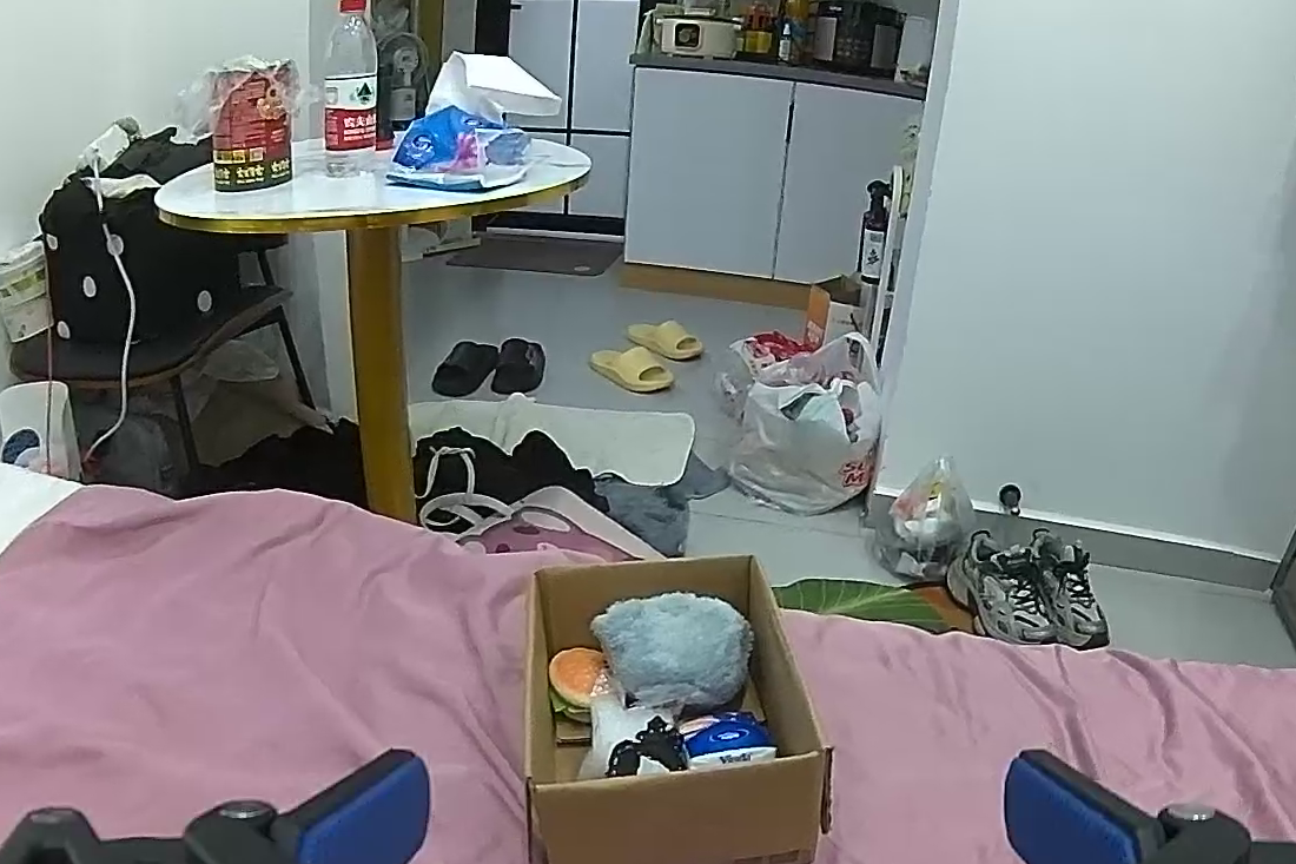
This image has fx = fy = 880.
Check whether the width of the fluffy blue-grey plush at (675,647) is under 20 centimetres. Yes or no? yes
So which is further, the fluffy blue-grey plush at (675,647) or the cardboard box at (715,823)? fluffy blue-grey plush
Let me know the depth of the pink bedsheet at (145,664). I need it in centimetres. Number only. 56.7
